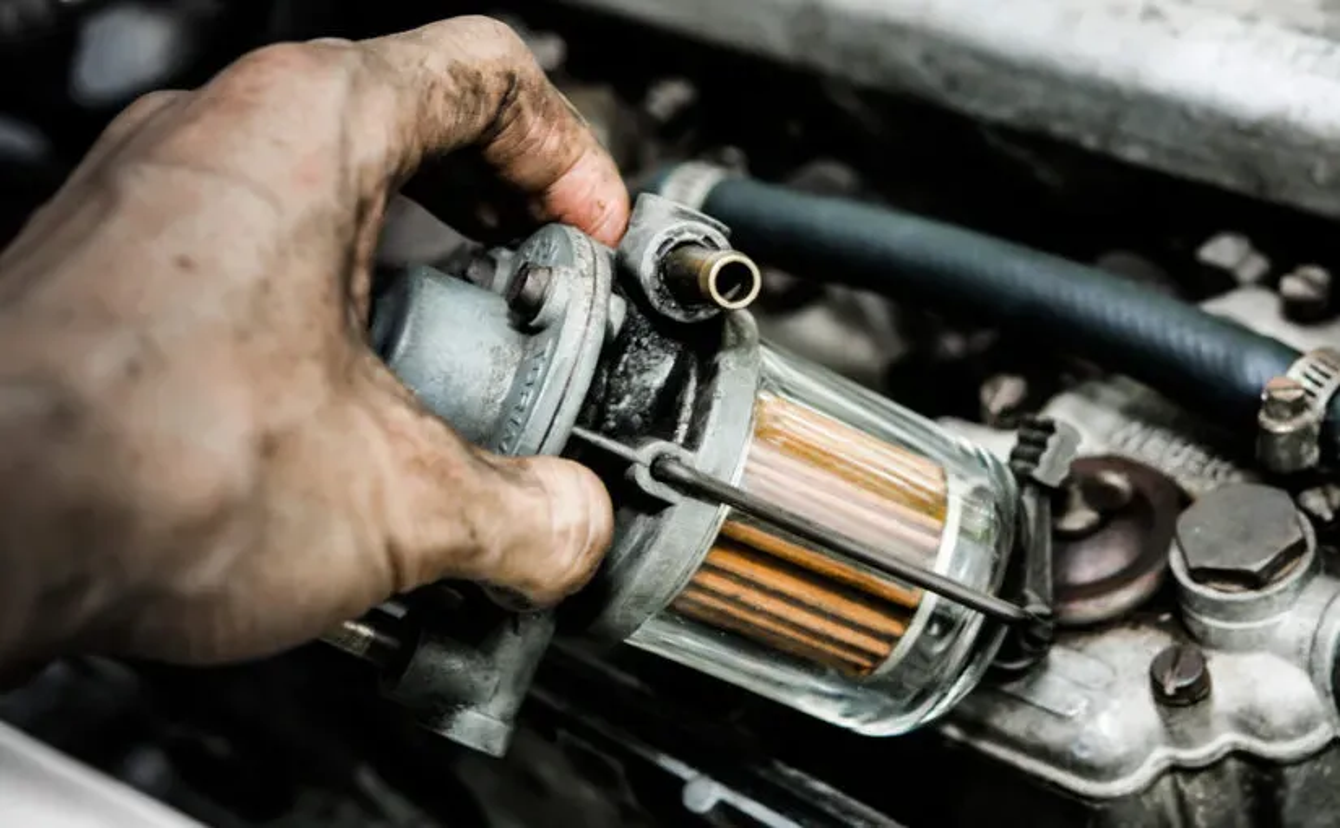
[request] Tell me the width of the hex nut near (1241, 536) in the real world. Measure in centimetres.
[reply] 2.4 centimetres
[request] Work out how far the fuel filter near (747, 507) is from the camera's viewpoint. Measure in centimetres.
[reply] 33.3 centimetres
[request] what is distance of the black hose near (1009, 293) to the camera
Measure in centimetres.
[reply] 42.3 centimetres
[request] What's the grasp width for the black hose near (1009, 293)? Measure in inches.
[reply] 0.7 inches
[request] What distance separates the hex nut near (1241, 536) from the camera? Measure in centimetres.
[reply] 38.5 centimetres
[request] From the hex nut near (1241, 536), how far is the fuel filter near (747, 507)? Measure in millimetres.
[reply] 109 millimetres
